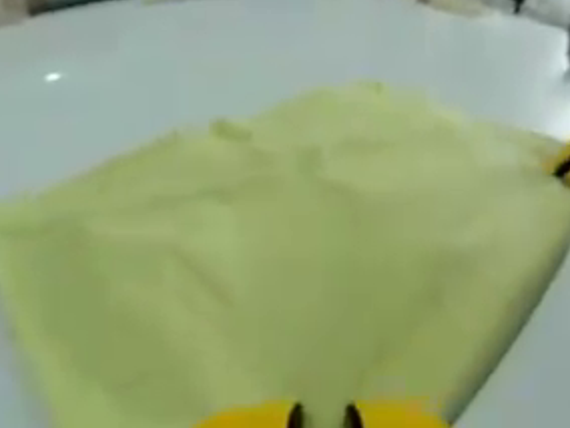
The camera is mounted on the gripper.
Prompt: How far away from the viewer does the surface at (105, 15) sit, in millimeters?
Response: 750 millimeters

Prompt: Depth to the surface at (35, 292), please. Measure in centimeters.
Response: 16.2 centimeters

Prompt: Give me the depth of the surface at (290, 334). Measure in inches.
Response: 6.1 inches

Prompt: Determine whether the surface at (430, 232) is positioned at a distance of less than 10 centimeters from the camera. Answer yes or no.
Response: no

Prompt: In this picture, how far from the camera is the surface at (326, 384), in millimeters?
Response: 137 millimeters

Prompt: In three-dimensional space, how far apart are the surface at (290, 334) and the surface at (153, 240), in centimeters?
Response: 7.9 centimeters

